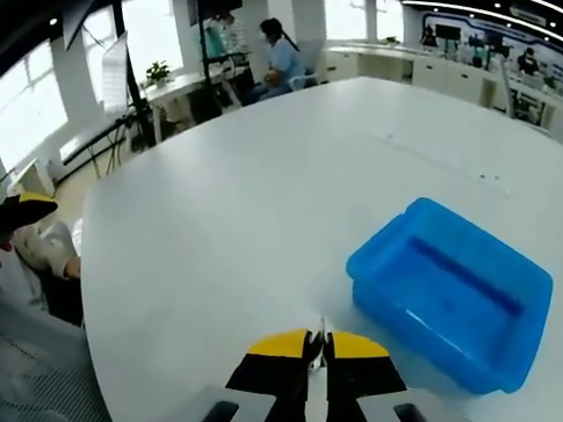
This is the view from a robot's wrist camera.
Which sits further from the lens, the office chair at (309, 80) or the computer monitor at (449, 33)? computer monitor
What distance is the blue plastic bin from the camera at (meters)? 0.199
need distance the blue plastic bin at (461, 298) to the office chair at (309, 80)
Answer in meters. 2.074
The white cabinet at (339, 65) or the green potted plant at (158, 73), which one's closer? green potted plant
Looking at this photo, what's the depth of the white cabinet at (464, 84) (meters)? 1.792
